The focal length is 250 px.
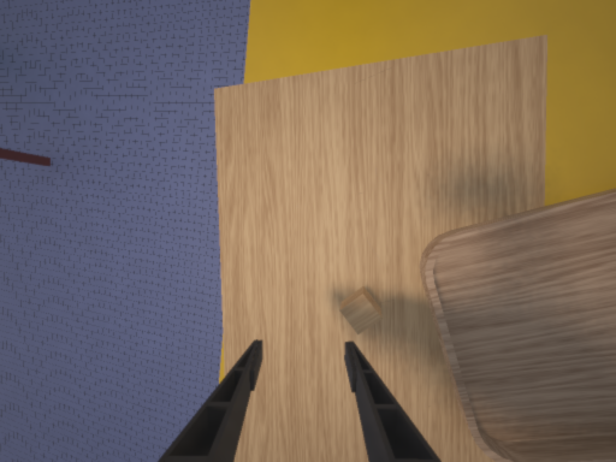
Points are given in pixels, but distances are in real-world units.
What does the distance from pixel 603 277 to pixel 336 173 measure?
241mm

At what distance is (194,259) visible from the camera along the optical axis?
109.0 cm

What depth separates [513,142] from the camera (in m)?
0.217

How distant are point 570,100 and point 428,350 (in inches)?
9.85

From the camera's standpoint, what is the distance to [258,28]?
0.871 ft

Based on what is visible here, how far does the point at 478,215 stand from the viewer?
0.740 ft

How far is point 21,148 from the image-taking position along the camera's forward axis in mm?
1301

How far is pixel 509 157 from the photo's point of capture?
8.58 inches

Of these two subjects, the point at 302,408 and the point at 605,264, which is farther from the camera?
the point at 302,408

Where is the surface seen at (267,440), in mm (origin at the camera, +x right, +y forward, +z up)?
(-46, 285, -242)

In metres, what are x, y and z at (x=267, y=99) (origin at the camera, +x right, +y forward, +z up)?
(-0.043, 0.266, 0.142)

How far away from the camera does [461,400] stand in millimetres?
214

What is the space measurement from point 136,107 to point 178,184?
0.414m

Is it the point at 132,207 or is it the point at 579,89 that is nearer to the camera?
the point at 579,89

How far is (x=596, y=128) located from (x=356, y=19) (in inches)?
9.02

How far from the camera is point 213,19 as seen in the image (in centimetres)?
101.8

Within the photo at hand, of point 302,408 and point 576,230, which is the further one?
point 302,408
